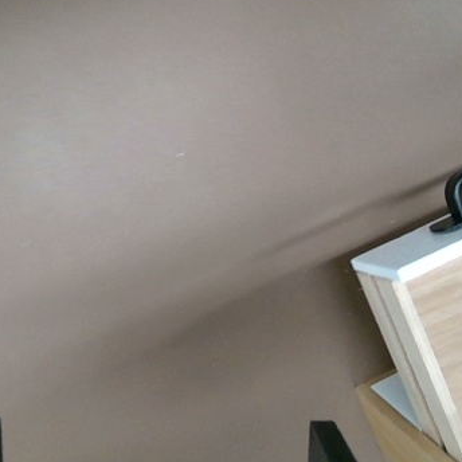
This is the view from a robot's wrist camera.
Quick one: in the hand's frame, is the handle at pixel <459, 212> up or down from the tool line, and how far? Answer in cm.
Up by 5.3 cm.

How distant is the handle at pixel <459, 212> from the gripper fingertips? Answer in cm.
40.1 cm.

